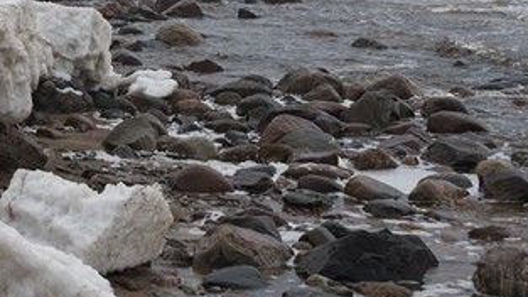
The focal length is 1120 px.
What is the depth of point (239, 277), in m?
6.32
